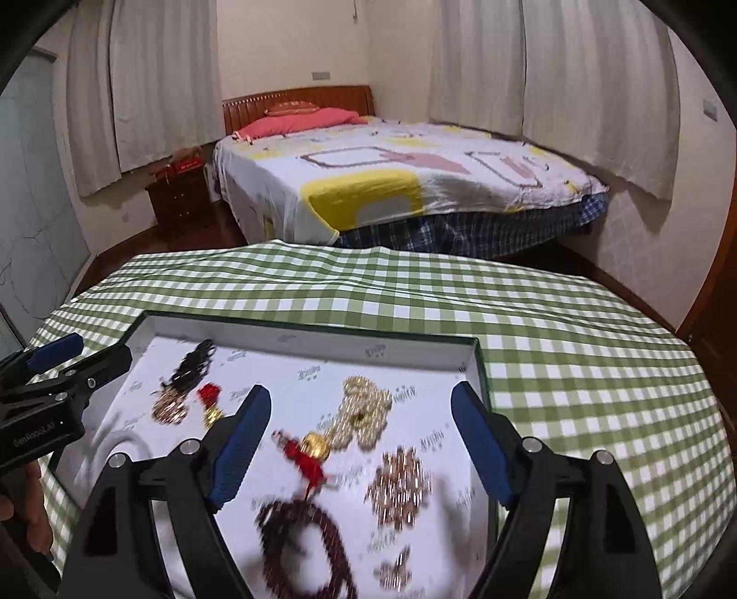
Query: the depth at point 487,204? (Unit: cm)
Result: 56.7 centimeters
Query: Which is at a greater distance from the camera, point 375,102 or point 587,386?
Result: Point 375,102
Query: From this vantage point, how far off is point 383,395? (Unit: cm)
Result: 20.5 centimeters
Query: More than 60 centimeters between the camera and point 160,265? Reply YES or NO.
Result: NO
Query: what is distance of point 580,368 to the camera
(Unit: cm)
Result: 20.5 centimeters
